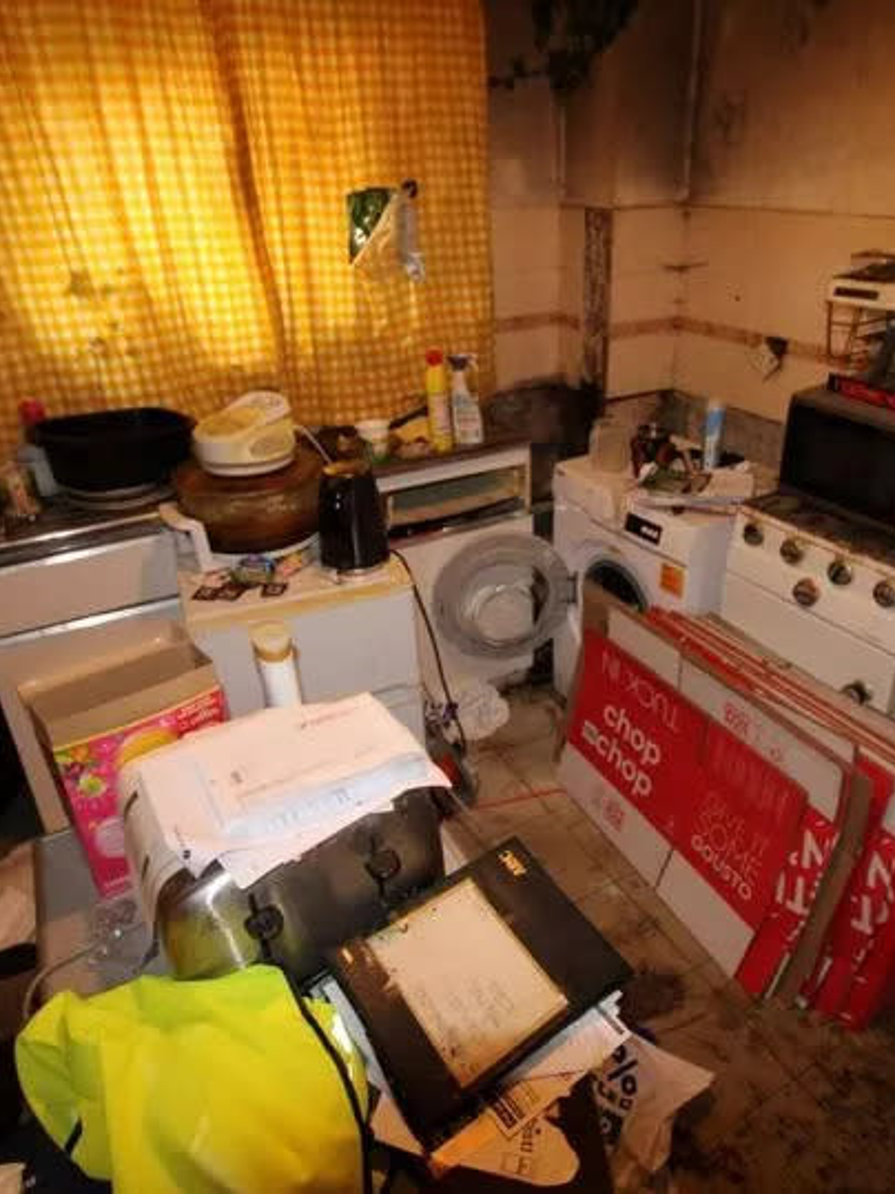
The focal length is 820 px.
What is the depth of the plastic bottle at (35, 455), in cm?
265.8
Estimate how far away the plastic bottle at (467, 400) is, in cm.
309.2
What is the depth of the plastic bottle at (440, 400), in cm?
305.1
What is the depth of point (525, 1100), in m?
1.09
